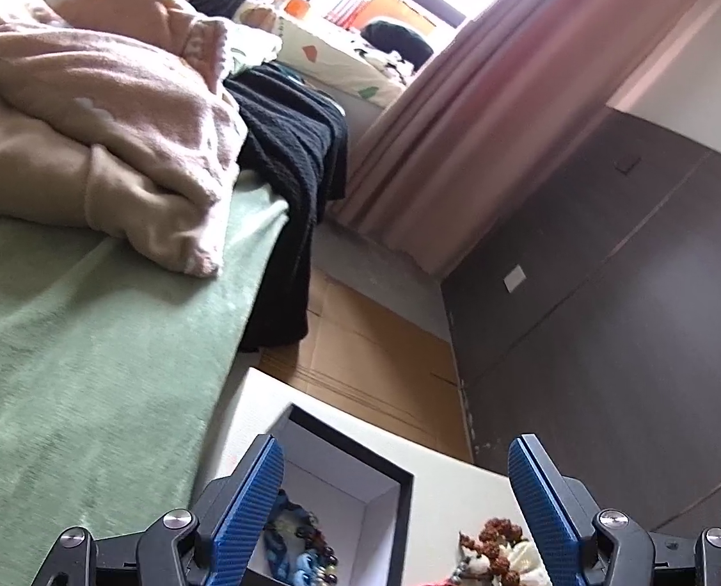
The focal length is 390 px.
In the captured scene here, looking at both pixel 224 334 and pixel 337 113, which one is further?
pixel 337 113

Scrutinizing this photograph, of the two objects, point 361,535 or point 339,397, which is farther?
point 339,397

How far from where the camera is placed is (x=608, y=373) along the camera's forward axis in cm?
82.5

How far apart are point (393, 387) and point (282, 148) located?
781mm

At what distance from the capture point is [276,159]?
0.602 m

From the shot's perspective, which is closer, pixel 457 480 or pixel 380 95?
pixel 457 480

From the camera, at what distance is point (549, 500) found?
0.247ft

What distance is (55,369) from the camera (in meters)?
0.209

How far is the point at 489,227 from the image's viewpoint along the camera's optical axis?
1650mm

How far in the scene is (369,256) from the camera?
1.667m

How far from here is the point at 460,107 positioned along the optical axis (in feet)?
4.412

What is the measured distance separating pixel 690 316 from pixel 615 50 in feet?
3.937

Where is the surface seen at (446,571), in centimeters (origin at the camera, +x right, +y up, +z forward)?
(6.9, -23.4, 26.7)

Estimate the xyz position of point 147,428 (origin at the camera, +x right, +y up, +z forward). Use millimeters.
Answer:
(-148, -87, 229)

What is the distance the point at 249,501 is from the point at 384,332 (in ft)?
4.093

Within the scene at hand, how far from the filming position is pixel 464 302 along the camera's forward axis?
1.611 m

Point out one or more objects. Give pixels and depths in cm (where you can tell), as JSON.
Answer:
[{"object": "black garment", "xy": [295, 173], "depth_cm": 62.4}, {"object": "dark wardrobe wall", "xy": [679, 288], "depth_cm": 73.7}, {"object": "pink-beige quilt", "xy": [71, 102]}, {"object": "black box", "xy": [375, 490], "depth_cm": 26.6}, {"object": "green sheet", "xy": [7, 403]}]

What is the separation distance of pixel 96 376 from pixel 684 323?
1.039 meters
